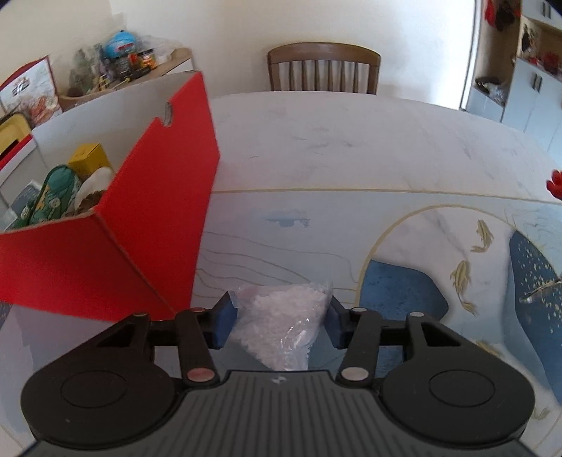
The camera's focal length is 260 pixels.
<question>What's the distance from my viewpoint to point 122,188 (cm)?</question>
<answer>Approximately 10.2 cm.</answer>
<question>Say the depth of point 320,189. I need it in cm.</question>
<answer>It's 24.8 cm away.</answer>
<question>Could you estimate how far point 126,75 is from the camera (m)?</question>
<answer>Its depth is about 0.691 m.</answer>
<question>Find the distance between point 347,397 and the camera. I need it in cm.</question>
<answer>Close to 5.0 cm.</answer>
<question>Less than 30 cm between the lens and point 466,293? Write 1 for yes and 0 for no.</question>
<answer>1</answer>
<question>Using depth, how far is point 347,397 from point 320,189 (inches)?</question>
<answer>My estimate is 8.5 in.</answer>
